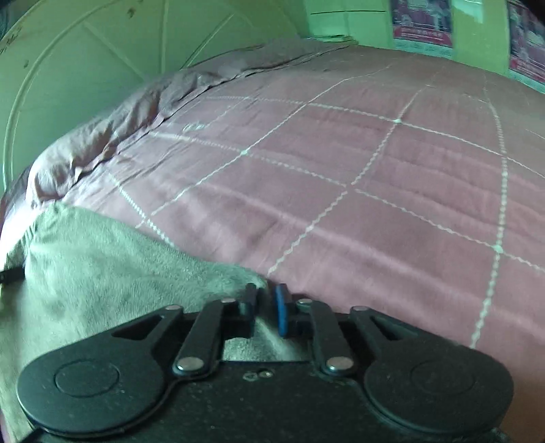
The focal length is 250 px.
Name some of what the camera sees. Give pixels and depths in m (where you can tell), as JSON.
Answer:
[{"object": "bed cover", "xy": [375, 187], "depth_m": 0.189}, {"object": "pants", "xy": [102, 259]}]

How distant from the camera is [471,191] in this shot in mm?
161

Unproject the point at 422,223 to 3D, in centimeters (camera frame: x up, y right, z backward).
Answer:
(0.7, 10.7, -15.3)

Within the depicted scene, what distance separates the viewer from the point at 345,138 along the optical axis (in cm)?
24.8

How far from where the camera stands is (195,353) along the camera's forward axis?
0.061 m

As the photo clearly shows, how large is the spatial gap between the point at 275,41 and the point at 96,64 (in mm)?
697

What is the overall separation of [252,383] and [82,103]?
3.360 feet

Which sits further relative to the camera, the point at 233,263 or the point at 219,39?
the point at 219,39

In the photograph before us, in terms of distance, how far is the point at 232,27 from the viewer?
936 millimetres

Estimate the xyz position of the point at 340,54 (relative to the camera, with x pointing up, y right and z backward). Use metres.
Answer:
(0.572, 0.235, -0.646)

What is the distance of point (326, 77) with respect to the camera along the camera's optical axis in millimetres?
418

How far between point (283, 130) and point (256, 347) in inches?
9.88

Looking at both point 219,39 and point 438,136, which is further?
point 219,39

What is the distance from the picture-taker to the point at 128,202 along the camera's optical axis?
249mm

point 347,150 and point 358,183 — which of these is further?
point 347,150

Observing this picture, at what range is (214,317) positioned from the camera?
83 millimetres

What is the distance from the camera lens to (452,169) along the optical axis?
18.4 centimetres

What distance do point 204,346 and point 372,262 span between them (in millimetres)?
113
